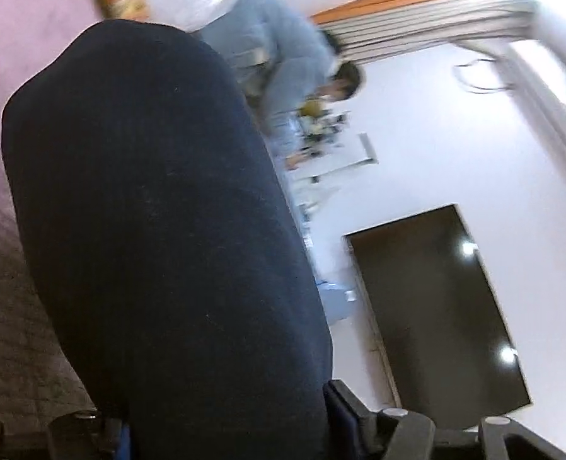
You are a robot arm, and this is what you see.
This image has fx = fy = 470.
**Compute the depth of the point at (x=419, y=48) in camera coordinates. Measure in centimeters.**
Approximately 248.9 cm

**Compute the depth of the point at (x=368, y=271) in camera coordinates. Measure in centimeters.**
Approximately 199.9 cm

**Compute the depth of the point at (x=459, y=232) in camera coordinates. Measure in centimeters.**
Approximately 199.9 cm

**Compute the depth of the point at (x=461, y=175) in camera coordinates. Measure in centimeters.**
Approximately 215.6 cm

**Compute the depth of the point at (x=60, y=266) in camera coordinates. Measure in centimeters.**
Approximately 13.3 cm

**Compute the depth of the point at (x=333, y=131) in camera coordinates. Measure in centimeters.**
Approximately 237.0 cm

